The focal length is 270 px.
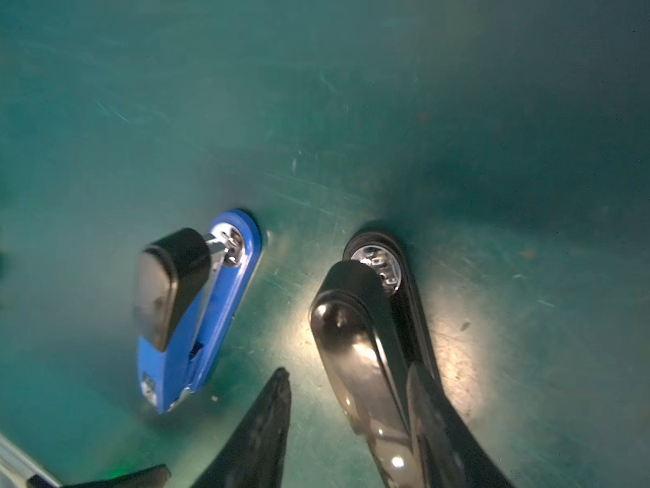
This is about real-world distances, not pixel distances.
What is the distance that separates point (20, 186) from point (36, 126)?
0.228ft

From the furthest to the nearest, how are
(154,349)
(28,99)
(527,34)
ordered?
(28,99) > (154,349) > (527,34)

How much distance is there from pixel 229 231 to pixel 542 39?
18.1cm

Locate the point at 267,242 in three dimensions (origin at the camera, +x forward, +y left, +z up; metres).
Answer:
(0.181, 0.037, 0.002)

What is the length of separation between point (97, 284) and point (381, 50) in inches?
12.03

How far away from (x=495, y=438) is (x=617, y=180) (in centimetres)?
13.3

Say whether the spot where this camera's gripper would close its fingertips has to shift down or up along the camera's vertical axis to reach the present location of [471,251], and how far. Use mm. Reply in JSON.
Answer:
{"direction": "up", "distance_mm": 40}

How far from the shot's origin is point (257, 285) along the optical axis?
0.194 m

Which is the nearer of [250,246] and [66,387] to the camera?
[250,246]

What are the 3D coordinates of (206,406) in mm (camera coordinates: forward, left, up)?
(248, 98, -126)

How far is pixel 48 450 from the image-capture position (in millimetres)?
414

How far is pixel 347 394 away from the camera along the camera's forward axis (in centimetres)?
10.9

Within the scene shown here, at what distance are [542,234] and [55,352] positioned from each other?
474 mm

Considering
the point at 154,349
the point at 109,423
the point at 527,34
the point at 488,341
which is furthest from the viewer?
the point at 109,423

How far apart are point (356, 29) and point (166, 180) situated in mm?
160

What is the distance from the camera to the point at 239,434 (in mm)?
70

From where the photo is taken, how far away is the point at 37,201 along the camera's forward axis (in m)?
0.282

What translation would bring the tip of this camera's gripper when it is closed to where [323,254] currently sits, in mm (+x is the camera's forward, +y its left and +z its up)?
(68, 6, 38)

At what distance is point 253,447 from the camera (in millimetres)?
67

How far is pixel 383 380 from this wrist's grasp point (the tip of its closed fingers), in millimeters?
16

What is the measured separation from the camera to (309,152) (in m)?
0.153

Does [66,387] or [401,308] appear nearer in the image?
[401,308]

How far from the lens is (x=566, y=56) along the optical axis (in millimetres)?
97

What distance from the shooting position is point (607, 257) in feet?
0.355

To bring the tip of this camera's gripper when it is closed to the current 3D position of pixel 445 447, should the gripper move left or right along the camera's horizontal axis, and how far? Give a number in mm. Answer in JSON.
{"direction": "right", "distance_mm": 22}

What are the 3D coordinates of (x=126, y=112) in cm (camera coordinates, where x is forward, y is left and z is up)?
(20.4, 14.4, 9.1)

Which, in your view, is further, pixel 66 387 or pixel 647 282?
pixel 66 387
